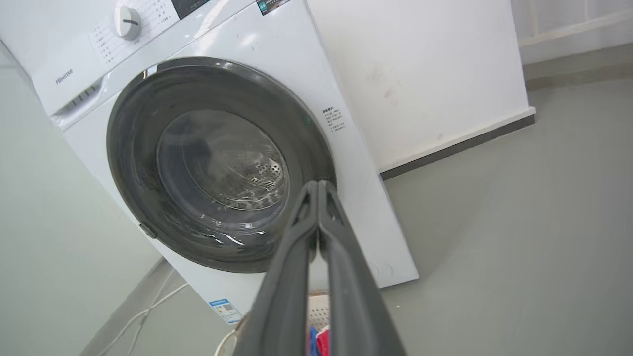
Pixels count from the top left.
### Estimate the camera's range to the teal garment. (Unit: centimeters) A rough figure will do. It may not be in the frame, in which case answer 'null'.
null

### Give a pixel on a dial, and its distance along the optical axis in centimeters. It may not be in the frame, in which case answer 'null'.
(127,22), 41 centimeters

